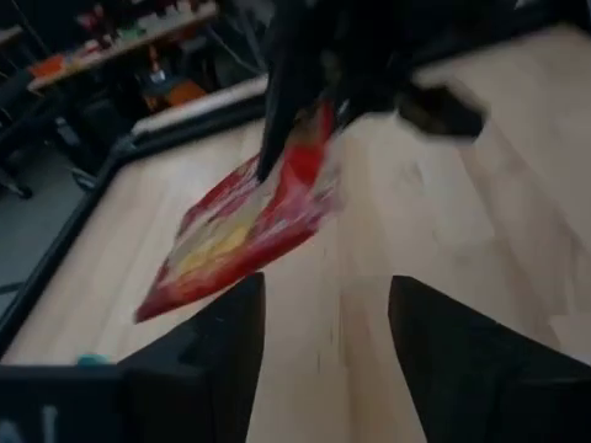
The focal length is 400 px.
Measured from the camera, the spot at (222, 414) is 6.5 cm away.
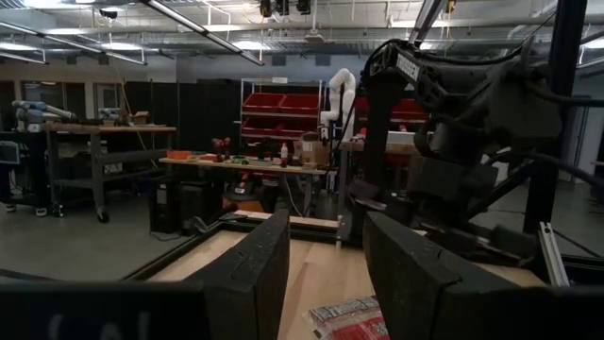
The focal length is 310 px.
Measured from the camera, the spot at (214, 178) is 313.5 cm away.
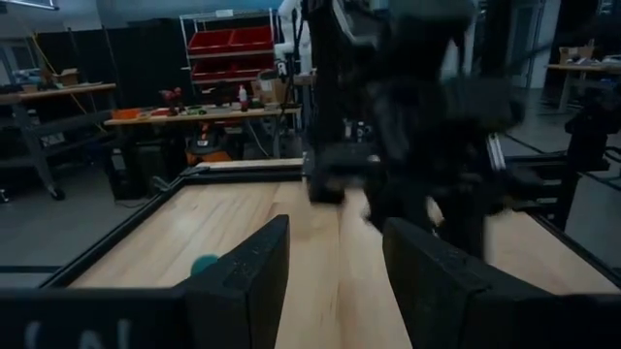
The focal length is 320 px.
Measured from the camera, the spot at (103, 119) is 324.8 cm away.
